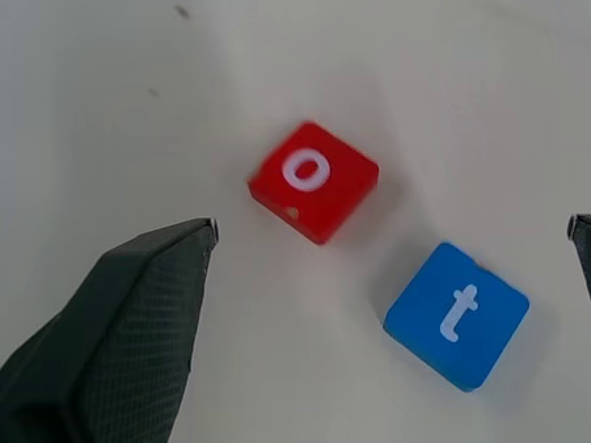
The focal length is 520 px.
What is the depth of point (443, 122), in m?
0.19
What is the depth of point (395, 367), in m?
0.15
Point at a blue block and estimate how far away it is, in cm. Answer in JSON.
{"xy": [457, 316], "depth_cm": 14.7}
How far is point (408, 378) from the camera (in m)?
0.15
